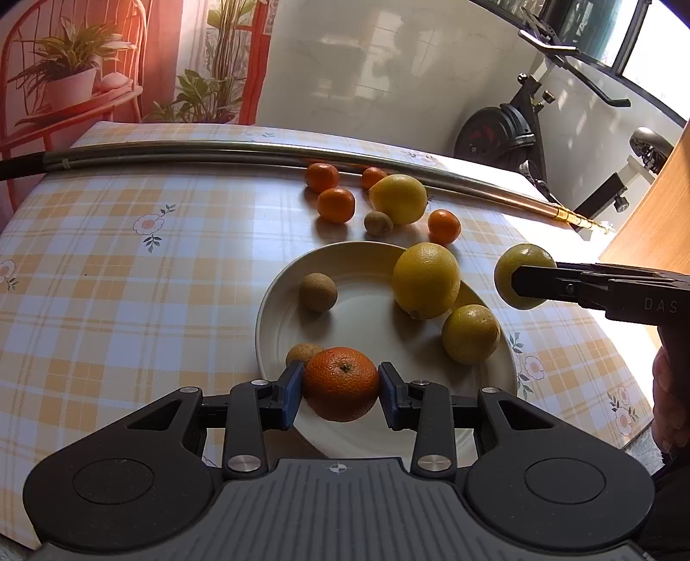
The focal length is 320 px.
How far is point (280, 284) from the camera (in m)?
0.222
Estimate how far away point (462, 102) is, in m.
1.337
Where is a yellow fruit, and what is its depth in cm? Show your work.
Position in the image: (399, 195)
Opposite edges: (378, 181), (422, 215)
Span in the image = √((422 − 378)² + (215 − 181)²) = 56 px
Actual span ≈ 5.9 cm
Depth = focal length × actual span ÷ span in the image = 320 × 5.9 ÷ 56 = 33.7 cm
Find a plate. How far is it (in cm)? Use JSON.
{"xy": [365, 320], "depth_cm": 24.7}
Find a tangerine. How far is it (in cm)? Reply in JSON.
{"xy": [341, 380], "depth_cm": 12.7}
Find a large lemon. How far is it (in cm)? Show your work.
Position in the image: (427, 271)
Opposite edges: (426, 242), (426, 319)
Span in the image = 319 − 242 = 77 px
Actual span ≈ 5.9 cm
Depth = focal length × actual span ÷ span in the image = 320 × 5.9 ÷ 77 = 24.5 cm
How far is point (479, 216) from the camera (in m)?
0.423
